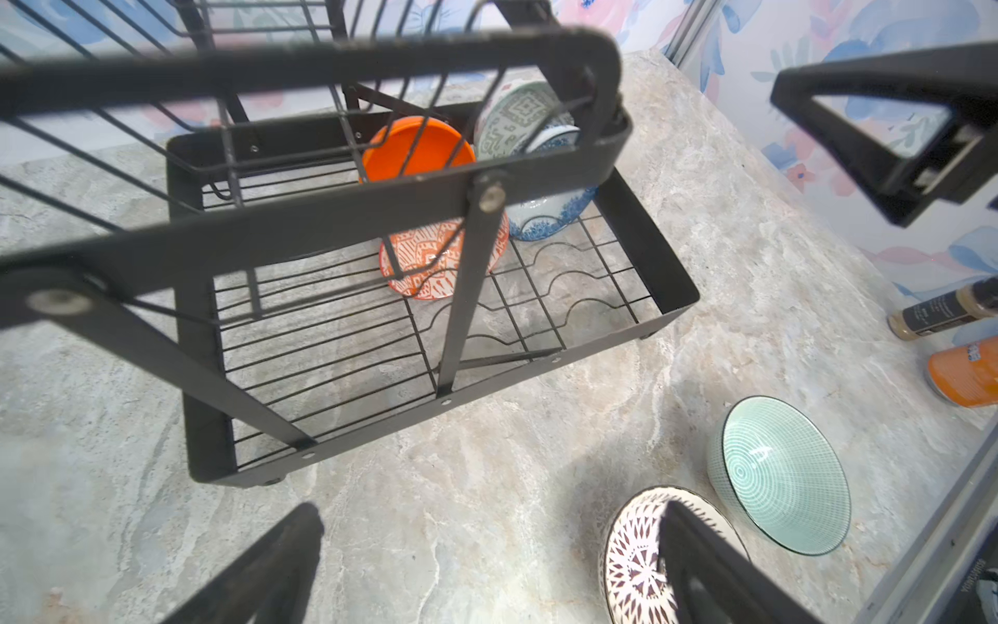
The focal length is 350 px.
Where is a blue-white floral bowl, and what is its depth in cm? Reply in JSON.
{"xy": [542, 215], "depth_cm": 39.8}
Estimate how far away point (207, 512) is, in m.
0.253
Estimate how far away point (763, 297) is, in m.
0.442
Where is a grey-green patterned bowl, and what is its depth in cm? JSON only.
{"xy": [774, 469], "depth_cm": 32.6}
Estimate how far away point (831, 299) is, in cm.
46.1
